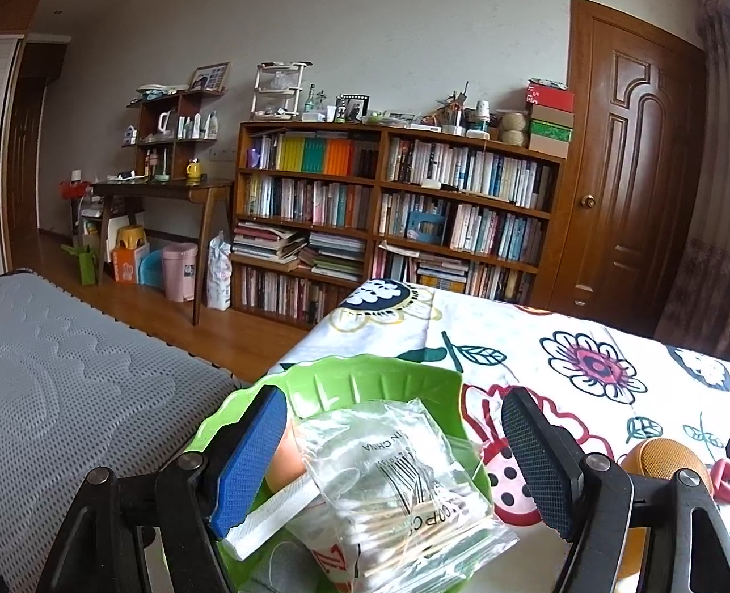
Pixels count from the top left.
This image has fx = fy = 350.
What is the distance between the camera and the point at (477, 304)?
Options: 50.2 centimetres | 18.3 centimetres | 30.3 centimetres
50.2 centimetres
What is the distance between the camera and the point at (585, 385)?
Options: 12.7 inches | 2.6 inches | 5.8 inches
12.7 inches
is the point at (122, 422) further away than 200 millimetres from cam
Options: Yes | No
Yes
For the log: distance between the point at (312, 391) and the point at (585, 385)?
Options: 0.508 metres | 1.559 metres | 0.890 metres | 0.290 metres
0.290 metres
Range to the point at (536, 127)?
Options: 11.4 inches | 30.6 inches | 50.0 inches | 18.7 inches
50.0 inches
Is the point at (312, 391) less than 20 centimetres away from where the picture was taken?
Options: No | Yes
No
